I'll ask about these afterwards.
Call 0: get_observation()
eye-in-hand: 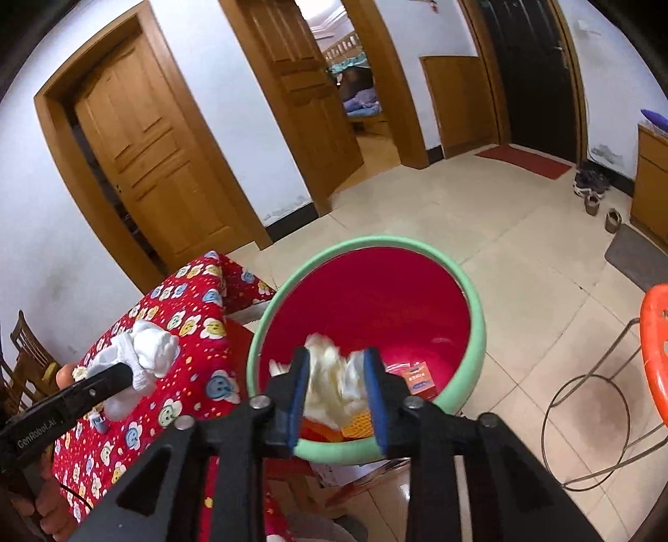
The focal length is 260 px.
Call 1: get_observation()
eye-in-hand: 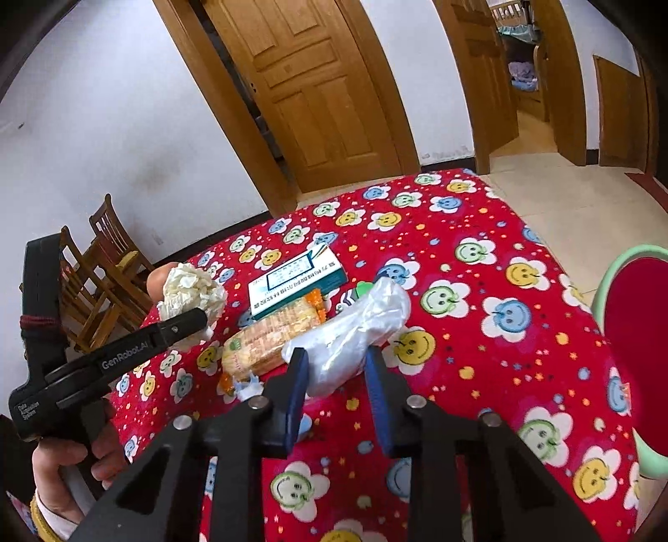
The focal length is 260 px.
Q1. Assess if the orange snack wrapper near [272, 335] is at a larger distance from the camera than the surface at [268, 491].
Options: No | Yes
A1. Yes

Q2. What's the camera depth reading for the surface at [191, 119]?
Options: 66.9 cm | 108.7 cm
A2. 108.7 cm

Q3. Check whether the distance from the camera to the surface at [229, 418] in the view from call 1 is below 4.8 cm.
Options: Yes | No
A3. No

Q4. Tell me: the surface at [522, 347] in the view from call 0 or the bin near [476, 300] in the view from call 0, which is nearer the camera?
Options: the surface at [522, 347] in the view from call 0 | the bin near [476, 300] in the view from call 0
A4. the bin near [476, 300] in the view from call 0

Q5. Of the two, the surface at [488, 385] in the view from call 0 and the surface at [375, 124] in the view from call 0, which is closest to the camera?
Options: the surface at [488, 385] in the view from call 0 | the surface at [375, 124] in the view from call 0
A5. the surface at [488, 385] in the view from call 0

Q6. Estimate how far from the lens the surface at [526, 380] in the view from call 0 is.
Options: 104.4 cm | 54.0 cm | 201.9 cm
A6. 54.0 cm

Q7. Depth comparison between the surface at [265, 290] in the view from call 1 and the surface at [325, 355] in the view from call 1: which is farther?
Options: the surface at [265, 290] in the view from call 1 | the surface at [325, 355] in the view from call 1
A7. the surface at [265, 290] in the view from call 1

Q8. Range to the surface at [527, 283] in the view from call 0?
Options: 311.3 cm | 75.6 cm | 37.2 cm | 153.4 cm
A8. 75.6 cm

